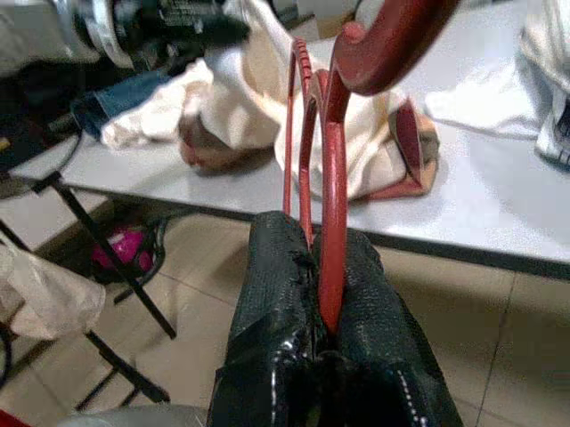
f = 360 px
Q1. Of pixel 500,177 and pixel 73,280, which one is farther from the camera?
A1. Pixel 73,280

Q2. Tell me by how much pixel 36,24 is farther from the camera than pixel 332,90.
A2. 9.1 inches

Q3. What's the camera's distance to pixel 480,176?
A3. 10.9 inches

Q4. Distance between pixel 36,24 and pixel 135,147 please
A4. 13.6 inches

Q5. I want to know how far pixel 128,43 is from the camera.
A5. 11.2 inches

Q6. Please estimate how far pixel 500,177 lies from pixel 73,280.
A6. 36.0 inches

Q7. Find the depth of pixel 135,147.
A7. 25.0 inches

